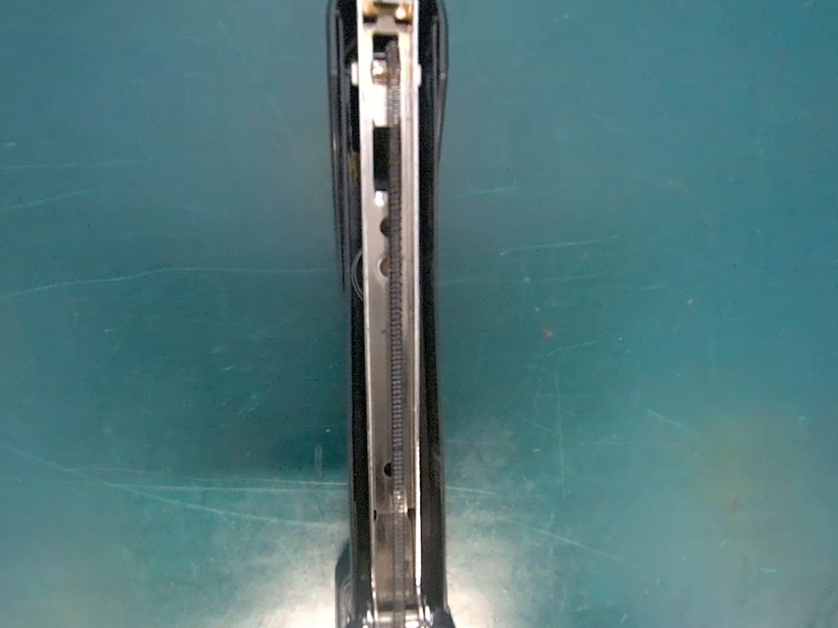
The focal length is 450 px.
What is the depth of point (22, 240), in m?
0.123
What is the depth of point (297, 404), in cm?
13.0
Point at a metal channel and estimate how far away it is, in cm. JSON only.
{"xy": [385, 72], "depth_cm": 11.6}
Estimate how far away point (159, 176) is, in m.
0.124
